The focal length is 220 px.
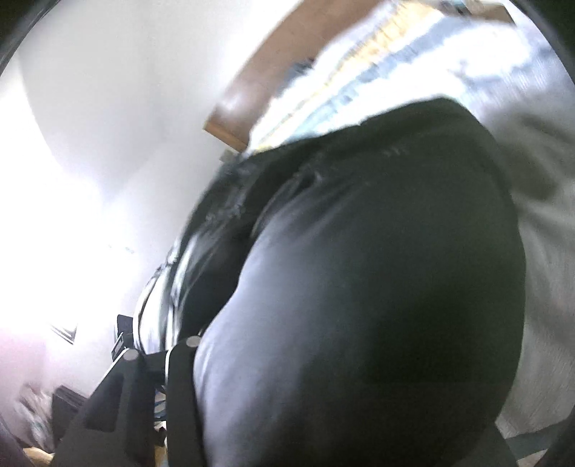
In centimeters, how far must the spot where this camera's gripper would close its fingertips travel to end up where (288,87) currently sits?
141.5

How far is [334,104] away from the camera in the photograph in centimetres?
68.8

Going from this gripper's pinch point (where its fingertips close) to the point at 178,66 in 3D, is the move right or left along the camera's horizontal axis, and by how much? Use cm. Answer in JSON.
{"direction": "left", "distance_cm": 85.2}

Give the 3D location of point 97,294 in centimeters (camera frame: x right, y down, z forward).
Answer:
(-138.8, 39.0, 117.1)

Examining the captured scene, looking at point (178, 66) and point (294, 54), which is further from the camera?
point (178, 66)

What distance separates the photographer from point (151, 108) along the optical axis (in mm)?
1460

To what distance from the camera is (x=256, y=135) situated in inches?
54.83

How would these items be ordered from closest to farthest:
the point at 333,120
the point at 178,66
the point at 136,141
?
the point at 333,120, the point at 178,66, the point at 136,141

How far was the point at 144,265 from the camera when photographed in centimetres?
147.8

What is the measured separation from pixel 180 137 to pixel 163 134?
0.184 m

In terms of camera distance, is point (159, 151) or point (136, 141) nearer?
point (136, 141)

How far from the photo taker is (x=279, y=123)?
3.898 feet

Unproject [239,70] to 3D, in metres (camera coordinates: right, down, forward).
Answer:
(-0.321, -1.232, 1.207)

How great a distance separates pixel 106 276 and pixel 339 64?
6.650 feet

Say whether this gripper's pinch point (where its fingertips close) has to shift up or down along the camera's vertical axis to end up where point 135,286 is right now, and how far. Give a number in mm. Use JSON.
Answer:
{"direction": "down", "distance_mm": 300}

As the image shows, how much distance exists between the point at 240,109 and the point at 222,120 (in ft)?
0.677

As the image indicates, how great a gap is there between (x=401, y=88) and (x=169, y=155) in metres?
2.013

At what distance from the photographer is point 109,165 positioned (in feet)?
4.384

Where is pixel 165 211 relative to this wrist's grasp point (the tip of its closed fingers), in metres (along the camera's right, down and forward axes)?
(-1.013, -0.296, 1.551)

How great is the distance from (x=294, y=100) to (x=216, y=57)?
29.88 inches

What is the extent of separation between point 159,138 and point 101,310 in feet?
5.251

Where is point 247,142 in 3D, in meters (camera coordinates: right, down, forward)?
(-0.313, -0.847, 1.726)

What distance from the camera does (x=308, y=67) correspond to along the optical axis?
1042mm

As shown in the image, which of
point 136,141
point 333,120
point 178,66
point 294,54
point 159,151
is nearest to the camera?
point 333,120

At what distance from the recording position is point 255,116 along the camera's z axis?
1.508m

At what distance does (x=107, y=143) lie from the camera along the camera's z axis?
1.261m

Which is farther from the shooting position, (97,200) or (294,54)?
(97,200)
